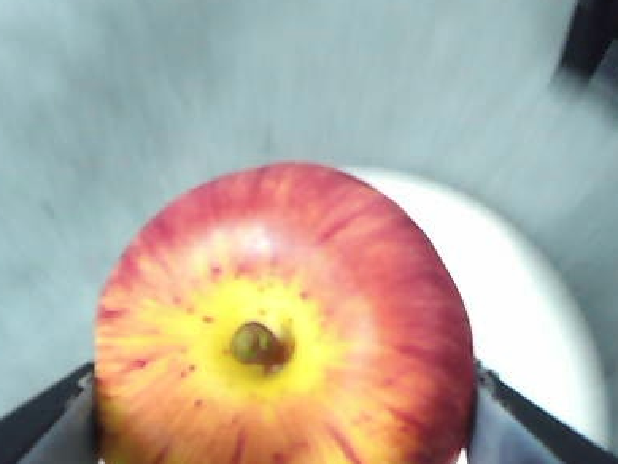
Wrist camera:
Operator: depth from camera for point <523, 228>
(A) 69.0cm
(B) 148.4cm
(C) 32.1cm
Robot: C
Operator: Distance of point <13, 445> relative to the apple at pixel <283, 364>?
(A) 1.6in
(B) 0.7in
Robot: A
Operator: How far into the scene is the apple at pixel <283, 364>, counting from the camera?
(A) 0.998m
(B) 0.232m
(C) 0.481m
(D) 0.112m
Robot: D
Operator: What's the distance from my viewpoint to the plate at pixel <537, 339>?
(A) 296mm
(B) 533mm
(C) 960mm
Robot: A
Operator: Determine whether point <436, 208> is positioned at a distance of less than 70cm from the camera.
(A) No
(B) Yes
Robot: B
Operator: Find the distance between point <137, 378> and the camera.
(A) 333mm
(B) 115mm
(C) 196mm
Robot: B
